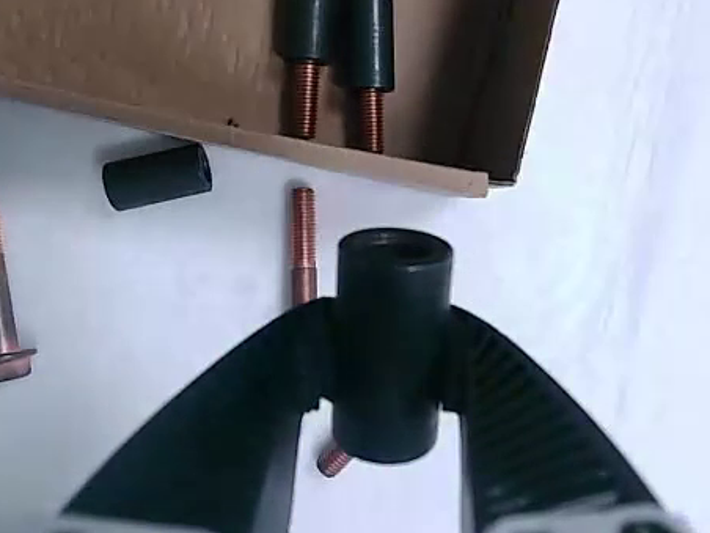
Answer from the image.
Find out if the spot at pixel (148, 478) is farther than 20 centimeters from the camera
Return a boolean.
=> false
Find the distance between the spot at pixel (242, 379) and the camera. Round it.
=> 11 centimeters
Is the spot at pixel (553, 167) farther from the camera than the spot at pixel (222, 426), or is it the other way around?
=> the spot at pixel (553, 167)
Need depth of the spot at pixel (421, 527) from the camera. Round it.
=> 27 centimeters
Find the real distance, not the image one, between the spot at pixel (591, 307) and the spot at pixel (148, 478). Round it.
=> 20 centimeters
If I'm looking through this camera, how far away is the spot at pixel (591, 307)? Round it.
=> 26 centimeters
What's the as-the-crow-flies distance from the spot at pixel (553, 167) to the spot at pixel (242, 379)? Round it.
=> 18 centimeters
